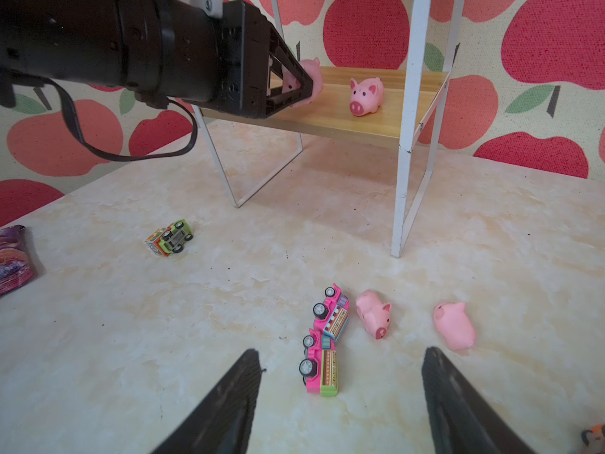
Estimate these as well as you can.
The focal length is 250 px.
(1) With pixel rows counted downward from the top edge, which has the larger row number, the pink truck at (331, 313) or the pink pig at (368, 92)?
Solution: the pink truck
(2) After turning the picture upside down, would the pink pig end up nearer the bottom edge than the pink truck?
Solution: yes
